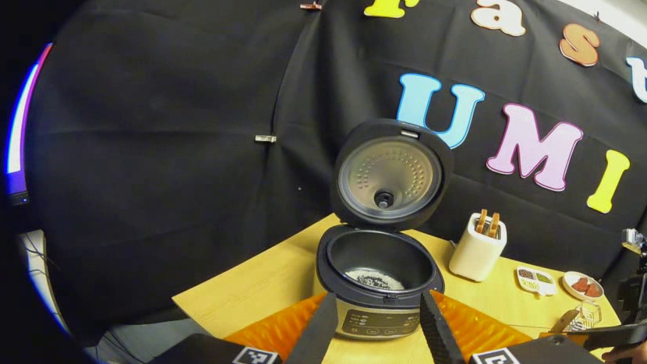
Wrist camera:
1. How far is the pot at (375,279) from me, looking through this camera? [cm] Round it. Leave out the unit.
49
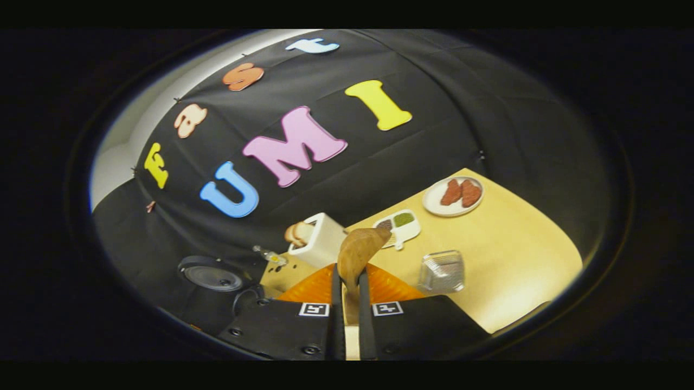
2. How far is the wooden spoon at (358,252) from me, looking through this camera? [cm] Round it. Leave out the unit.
12
